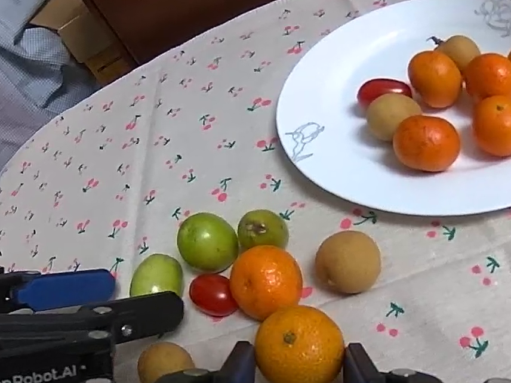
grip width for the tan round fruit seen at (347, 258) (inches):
1
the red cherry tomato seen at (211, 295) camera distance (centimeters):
21
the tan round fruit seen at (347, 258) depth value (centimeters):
18
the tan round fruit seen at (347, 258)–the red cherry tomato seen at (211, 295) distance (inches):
3
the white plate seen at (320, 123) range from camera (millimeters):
253
